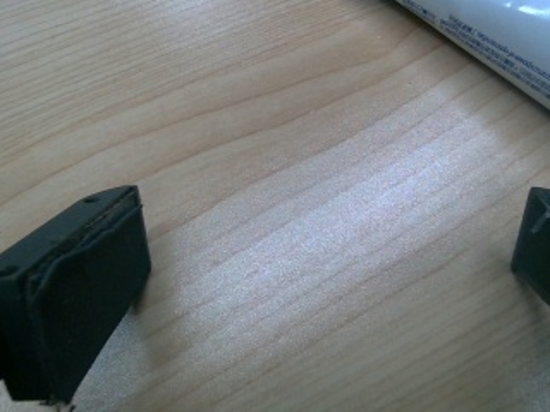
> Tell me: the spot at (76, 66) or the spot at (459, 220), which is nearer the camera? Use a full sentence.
Comparing how far the spot at (76, 66) and the spot at (459, 220) are from the camera, the nearer is the spot at (459, 220).
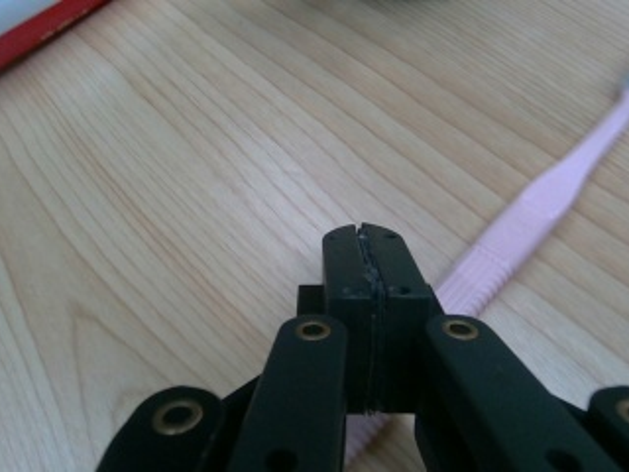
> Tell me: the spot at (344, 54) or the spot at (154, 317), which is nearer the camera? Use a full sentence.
Comparing how far the spot at (344, 54) and the spot at (154, 317) are from the camera, the nearer is the spot at (154, 317).
